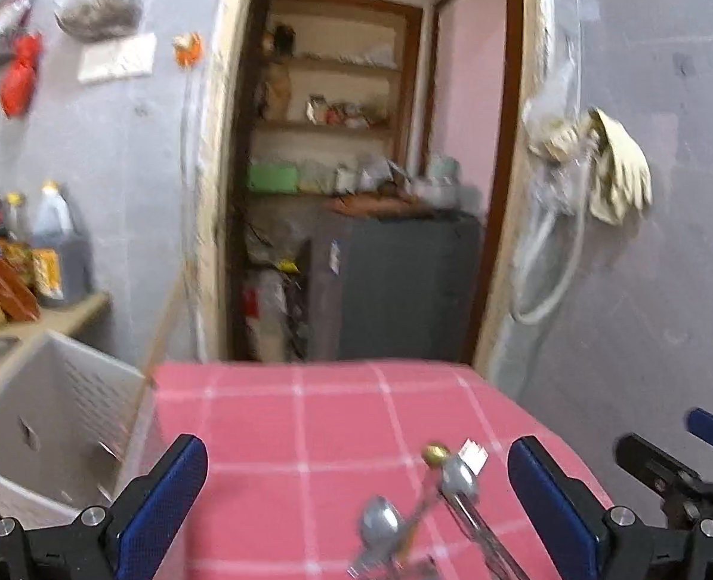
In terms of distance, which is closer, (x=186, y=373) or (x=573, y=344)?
(x=186, y=373)

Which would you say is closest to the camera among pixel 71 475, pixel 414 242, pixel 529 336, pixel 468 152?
pixel 71 475

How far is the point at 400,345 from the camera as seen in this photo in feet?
4.228

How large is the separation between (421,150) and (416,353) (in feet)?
3.606

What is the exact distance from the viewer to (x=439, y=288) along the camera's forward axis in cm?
126.6

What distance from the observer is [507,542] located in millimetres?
226

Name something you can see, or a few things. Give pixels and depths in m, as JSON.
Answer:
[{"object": "pink checked tablecloth", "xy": [269, 431], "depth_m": 0.346}, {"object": "white perforated basket", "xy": [48, 431], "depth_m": 0.149}]

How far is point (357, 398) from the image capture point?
0.401 meters

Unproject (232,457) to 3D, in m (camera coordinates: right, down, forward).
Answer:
(-0.119, 0.156, 0.310)

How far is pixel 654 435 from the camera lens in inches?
19.68

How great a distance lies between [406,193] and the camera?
56.01 inches

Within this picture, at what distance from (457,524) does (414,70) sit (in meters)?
2.058

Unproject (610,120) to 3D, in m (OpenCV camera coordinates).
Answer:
(0.520, -0.371, 0.570)

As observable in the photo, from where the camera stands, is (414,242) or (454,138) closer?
(414,242)

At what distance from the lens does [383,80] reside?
1.912 meters

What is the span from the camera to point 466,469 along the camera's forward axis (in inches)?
11.76

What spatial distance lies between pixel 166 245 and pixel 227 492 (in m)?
0.554

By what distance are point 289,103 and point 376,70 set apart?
51.7cm
